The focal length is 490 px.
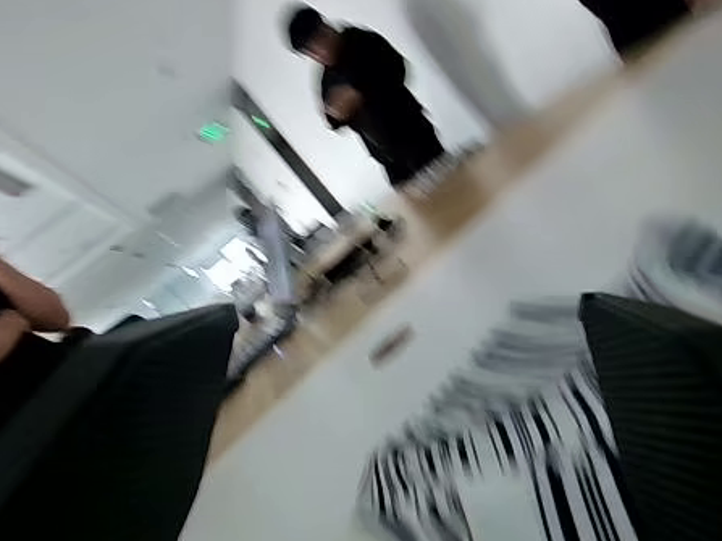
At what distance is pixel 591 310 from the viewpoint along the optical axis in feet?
0.302

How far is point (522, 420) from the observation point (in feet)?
0.759

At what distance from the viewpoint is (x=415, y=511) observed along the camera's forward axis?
0.229 m

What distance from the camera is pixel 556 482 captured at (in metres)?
0.186

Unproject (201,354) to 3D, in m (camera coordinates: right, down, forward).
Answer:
(-0.027, 0.014, 0.084)

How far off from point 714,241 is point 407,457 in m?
0.198

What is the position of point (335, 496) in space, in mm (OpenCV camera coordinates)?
(-16, 141, 299)

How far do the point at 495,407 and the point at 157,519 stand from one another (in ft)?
0.704

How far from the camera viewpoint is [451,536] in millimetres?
200

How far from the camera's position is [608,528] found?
0.511 ft

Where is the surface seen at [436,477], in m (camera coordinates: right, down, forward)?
(0.038, 0.104, 0.240)

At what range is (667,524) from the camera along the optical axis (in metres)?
0.070

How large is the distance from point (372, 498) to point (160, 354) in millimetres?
229

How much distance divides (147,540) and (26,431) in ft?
0.077

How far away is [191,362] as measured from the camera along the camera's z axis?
0.081 meters

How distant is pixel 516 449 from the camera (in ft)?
0.709
